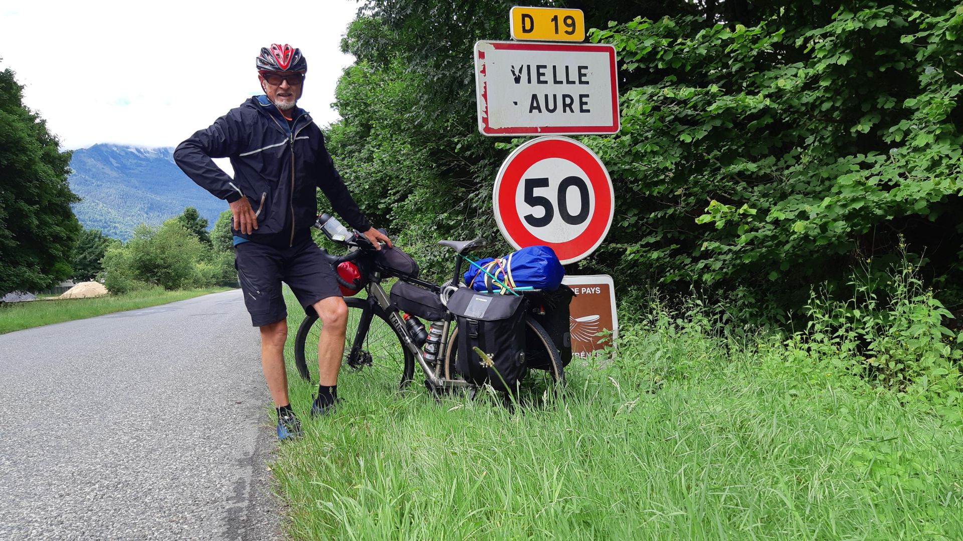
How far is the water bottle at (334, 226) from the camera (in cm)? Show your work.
Edges: (319, 216), (348, 241)
Actual span ≈ 25.6 cm
Span in the image = √((348 − 319)² + (241 − 216)²) = 38 px
Focal length ≈ 620 px
Depth = focal length × actual span ÷ span in the image = 620 × 25.6 ÷ 38 = 417.7 cm
